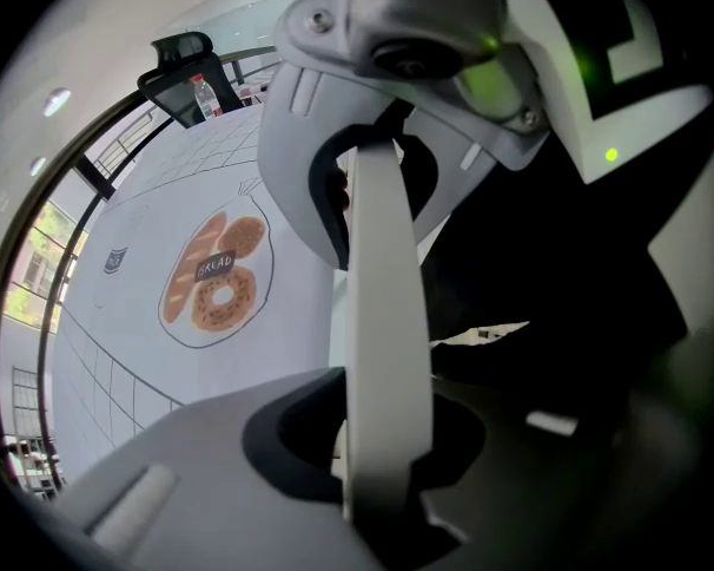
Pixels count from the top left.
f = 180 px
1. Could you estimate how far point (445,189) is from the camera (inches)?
2.7 in
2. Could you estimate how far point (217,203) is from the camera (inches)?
6.7 in
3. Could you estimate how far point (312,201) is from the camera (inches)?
2.8 in
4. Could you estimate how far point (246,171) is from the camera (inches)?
7.6 in
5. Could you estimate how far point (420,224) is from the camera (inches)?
3.6 in
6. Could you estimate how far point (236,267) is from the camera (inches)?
5.5 in
